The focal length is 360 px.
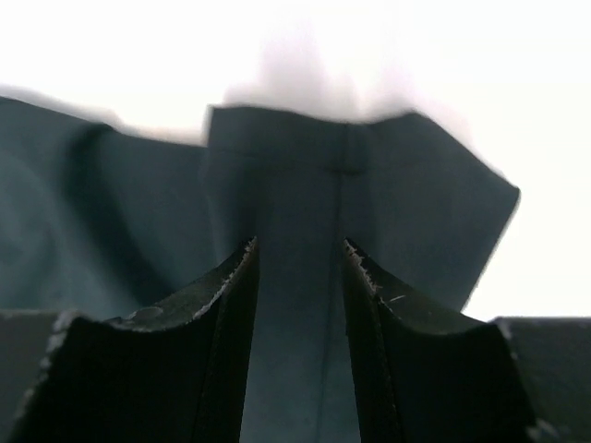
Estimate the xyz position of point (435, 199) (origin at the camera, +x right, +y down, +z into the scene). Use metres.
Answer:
(0.069, -0.009, 0.177)

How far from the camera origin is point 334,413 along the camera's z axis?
192mm

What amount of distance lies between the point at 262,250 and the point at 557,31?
18.0 centimetres

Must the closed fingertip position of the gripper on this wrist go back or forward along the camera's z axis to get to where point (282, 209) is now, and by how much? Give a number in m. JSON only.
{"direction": "forward", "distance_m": 0.036}

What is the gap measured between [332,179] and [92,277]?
0.146 metres

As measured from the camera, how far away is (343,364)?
0.189 m

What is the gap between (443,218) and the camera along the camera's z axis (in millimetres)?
177

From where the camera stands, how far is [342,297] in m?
0.186

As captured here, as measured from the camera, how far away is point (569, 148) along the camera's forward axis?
170 mm

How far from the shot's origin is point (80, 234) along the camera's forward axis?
198mm

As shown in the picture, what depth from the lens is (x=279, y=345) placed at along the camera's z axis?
190 mm

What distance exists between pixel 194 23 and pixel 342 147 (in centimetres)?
11.0

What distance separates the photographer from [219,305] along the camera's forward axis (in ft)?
0.337

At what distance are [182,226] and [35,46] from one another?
14.5cm

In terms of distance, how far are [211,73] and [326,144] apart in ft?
0.255

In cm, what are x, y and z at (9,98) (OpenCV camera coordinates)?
(-17.3, -7.2, 21.0)

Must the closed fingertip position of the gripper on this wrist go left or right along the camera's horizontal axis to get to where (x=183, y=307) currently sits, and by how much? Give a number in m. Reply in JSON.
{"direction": "left", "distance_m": 0.029}

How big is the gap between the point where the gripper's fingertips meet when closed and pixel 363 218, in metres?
0.049

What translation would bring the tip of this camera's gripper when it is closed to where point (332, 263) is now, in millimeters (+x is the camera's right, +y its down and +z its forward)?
(19, 7, 36)

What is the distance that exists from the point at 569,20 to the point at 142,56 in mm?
223

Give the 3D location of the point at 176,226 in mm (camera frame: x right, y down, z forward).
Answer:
(-68, 4, 197)

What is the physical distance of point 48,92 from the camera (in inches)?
8.40
